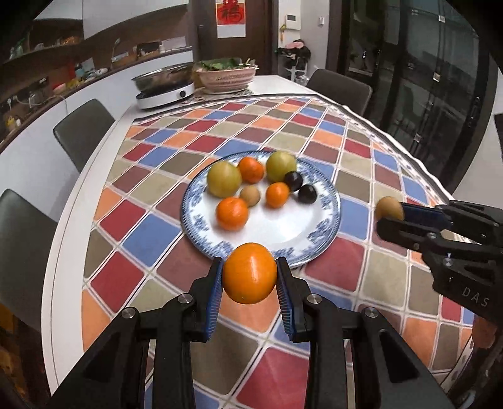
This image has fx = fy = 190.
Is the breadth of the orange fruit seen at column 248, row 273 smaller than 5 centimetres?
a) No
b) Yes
b) Yes
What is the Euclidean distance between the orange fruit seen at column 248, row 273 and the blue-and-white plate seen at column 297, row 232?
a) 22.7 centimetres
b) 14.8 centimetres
b) 14.8 centimetres
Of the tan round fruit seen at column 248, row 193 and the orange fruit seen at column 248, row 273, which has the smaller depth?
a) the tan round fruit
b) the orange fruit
b) the orange fruit
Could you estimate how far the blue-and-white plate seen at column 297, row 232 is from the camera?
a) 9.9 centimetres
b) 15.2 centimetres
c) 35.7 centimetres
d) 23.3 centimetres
d) 23.3 centimetres
